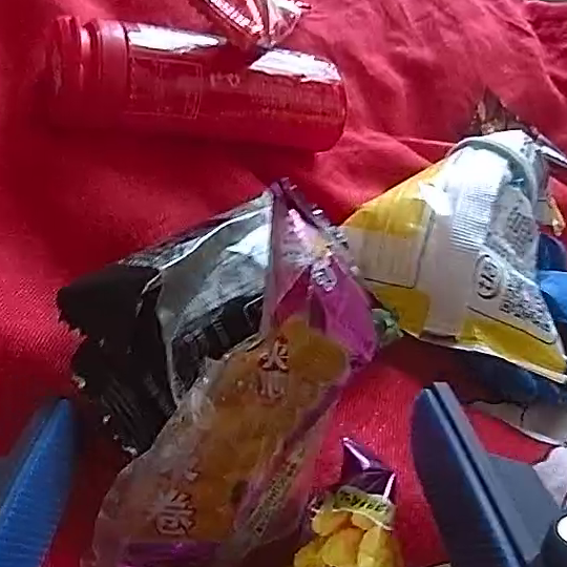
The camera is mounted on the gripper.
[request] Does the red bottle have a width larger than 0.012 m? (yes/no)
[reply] Yes
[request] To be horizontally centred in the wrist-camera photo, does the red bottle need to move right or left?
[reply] Right
